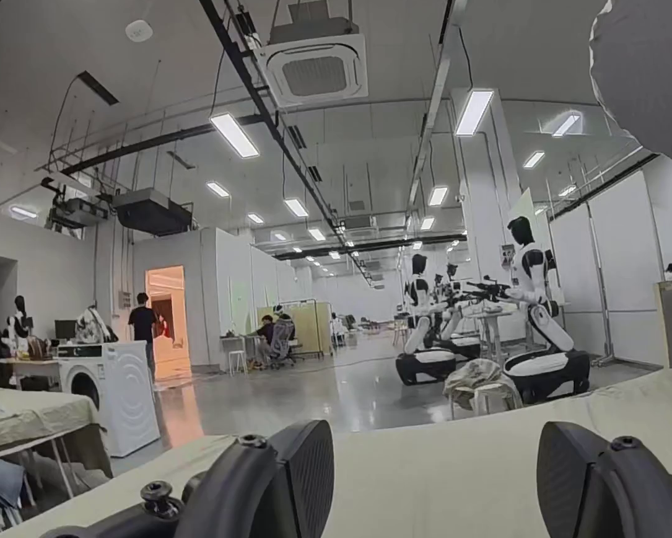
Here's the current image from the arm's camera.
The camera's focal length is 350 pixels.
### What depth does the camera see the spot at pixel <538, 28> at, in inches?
166.6 in

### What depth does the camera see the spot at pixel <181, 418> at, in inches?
144.9 in

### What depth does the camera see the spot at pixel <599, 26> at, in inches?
39.1 in

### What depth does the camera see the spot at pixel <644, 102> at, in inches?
38.9 in

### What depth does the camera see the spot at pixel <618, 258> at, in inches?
101.7 in

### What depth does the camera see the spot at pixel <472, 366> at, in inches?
65.1 in

